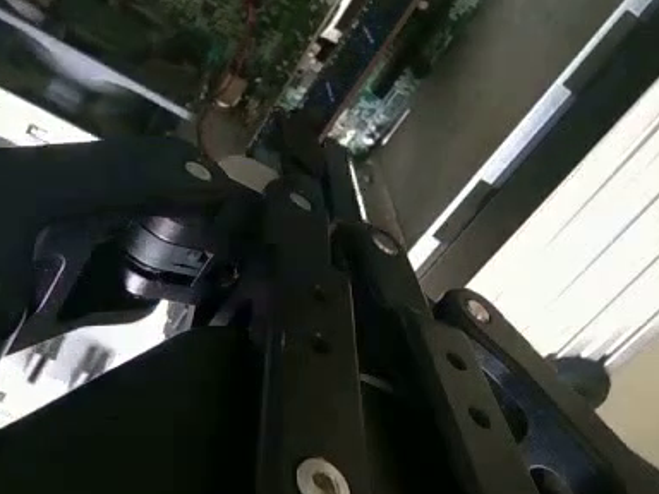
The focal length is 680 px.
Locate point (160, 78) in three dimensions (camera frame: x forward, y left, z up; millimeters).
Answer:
(255, 66, 66)

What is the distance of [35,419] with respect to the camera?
65 millimetres

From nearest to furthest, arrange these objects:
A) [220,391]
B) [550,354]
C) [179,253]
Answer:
1. [220,391]
2. [179,253]
3. [550,354]

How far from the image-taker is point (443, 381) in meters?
0.09

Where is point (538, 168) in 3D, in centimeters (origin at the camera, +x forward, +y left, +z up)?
(25.6, -7.7, 2.9)

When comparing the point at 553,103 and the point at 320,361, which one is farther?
the point at 553,103

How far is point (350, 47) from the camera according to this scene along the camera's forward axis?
159 millimetres

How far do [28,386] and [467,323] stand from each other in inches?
19.20

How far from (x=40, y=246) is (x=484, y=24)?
1.061ft

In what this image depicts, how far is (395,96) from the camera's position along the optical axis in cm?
39.8

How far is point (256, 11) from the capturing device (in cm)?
36.5

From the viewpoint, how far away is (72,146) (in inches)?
3.76

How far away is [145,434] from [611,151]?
441 mm

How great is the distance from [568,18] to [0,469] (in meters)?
0.29

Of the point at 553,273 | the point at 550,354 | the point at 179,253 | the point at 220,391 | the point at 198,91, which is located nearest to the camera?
the point at 220,391

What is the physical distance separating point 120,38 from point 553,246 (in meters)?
0.34

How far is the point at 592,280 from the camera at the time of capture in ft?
1.70

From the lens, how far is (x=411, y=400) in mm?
90

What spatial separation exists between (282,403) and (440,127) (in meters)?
0.30

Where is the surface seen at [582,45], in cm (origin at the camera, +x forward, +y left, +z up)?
(23.9, -8.9, 7.1)

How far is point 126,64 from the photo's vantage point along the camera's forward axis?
0.800ft

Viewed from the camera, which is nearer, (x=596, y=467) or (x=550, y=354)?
(x=596, y=467)

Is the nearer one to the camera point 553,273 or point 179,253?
point 179,253
